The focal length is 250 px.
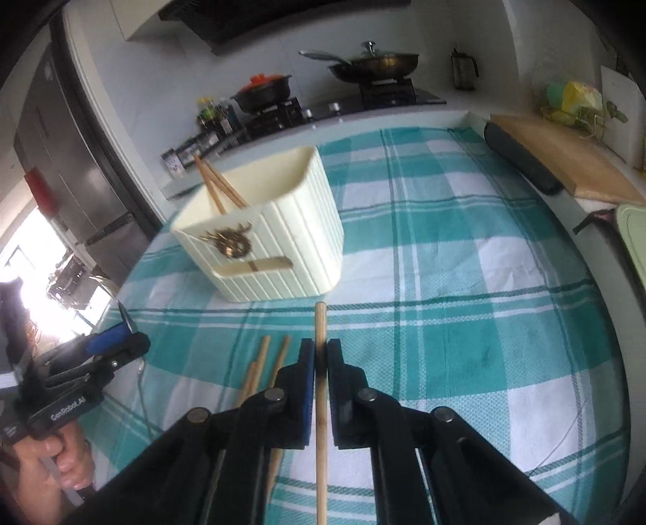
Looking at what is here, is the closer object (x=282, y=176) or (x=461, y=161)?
(x=282, y=176)

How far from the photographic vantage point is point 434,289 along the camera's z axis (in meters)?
0.232

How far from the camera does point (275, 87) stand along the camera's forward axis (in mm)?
676

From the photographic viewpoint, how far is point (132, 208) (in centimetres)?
76.0

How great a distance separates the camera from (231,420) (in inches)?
2.56

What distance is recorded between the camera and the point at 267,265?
248 mm

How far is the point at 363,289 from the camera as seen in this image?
260 mm

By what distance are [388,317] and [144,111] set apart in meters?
1.078

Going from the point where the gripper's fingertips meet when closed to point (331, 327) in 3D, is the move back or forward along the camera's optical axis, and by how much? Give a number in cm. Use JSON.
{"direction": "forward", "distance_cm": 11.4}

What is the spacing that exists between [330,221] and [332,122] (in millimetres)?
473

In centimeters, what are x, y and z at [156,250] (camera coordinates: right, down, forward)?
(-40.4, -7.3, 51.8)

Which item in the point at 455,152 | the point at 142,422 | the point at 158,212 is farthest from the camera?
the point at 158,212

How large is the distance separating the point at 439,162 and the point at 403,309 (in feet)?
1.062

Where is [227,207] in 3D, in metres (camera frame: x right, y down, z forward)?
(-0.122, -0.095, 0.305)

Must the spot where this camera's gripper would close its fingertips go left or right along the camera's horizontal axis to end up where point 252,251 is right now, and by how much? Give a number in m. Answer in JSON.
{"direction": "left", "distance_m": 0.065}

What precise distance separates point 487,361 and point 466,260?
0.116 meters

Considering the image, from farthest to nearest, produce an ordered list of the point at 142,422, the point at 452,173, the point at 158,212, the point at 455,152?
the point at 158,212, the point at 455,152, the point at 452,173, the point at 142,422

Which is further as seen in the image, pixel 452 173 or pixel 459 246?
pixel 452 173

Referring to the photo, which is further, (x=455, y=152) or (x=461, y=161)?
(x=455, y=152)

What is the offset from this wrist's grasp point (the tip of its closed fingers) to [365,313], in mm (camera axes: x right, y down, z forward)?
(44, -3, 111)

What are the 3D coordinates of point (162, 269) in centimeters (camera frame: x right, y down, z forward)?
(-32.1, -1.9, 43.6)

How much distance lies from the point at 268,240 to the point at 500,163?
45.0 cm

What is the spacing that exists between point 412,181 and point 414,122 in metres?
0.277

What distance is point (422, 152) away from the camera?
432 millimetres

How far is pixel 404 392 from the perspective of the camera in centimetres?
18.0

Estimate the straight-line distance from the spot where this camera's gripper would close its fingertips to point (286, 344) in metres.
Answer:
0.123

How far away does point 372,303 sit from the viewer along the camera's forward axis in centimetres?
24.5
